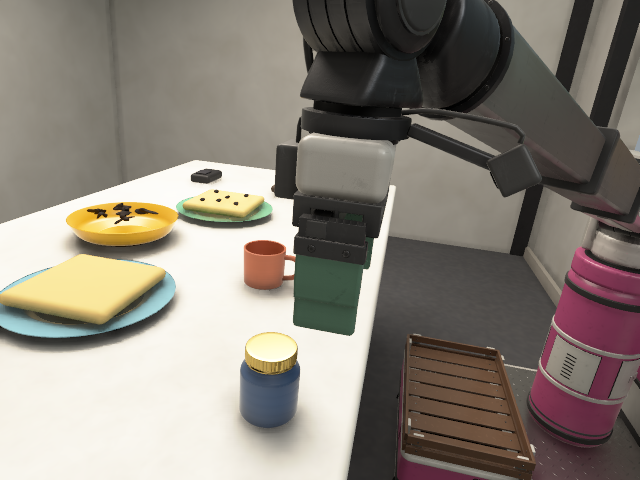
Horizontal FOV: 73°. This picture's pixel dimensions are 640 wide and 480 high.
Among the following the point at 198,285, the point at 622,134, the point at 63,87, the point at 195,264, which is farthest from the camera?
the point at 63,87

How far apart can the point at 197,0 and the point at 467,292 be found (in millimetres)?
2901

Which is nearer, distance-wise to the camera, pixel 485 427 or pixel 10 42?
pixel 485 427

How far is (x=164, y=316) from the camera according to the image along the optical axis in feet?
2.54

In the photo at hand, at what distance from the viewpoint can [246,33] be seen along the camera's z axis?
3.28 metres

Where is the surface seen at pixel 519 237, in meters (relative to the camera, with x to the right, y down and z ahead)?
(1.553, -0.019, 3.347)

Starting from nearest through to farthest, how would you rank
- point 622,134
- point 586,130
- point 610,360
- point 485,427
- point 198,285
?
1. point 586,130
2. point 198,285
3. point 610,360
4. point 485,427
5. point 622,134

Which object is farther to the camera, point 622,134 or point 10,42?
point 10,42

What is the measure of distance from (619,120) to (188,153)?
10.086 ft

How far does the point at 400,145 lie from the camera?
10.895 ft

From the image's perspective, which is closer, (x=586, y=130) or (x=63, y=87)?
(x=586, y=130)

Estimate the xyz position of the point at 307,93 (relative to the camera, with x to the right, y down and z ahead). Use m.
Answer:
(-0.008, -0.090, 0.264)

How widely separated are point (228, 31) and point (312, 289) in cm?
352.6

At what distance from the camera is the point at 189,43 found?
3391 millimetres

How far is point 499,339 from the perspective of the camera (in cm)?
220.1

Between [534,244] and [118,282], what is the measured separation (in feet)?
10.79

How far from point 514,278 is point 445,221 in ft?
2.35

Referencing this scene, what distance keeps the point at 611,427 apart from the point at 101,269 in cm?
137.1

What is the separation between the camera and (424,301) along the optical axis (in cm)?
252.5

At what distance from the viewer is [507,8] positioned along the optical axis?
113.82 inches

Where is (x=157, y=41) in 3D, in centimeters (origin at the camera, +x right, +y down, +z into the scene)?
(-129.9, -158.6, 343.6)

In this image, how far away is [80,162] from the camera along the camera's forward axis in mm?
3368

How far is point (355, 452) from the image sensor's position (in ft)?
4.75
